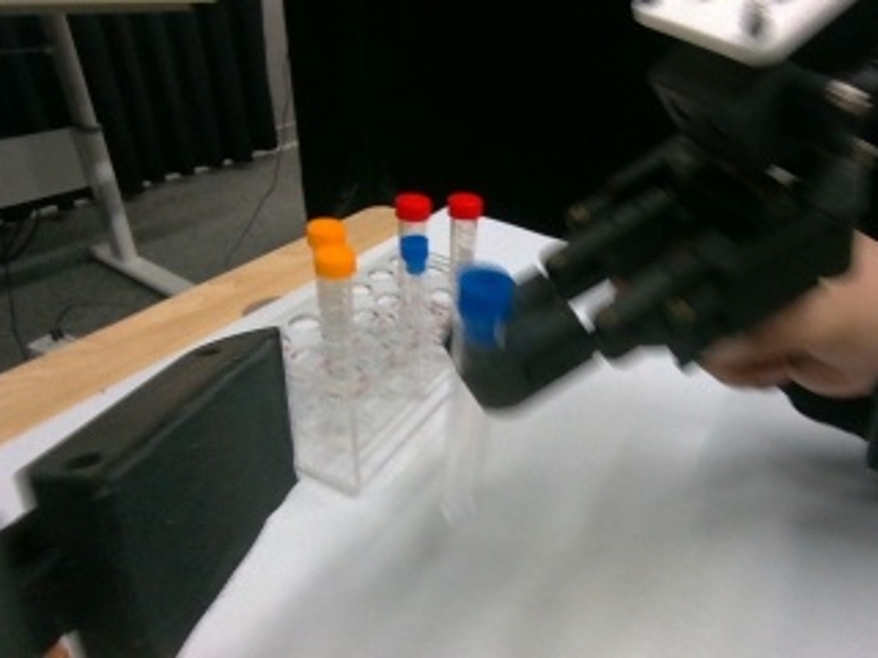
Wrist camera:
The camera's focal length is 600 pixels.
Edge to edge, the blue cap at pixel (x=487, y=281) spans 1.5 cm.
The blue cap at pixel (x=487, y=281) sits 17.7 cm from the camera.
Measured along its longest side, the blue cap at pixel (x=487, y=281) is about 2.3 cm.
